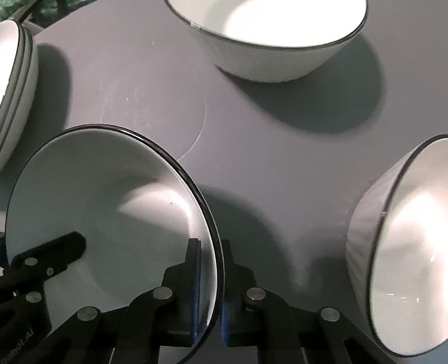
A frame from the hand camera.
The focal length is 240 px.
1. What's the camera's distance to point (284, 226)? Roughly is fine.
Point (284, 226) sits about 156 mm away.
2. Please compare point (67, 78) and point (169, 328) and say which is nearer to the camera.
Point (169, 328), it seems.
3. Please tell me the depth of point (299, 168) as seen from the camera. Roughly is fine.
Around 158 mm.
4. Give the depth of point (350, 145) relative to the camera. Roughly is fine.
That's 156 mm.
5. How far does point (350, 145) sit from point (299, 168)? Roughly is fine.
Close to 44 mm.
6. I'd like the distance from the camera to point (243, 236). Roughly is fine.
It's roughly 157 mm from the lens.
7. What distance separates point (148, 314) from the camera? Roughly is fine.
Maybe 65 mm.
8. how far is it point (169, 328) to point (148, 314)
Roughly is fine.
8 mm or so.
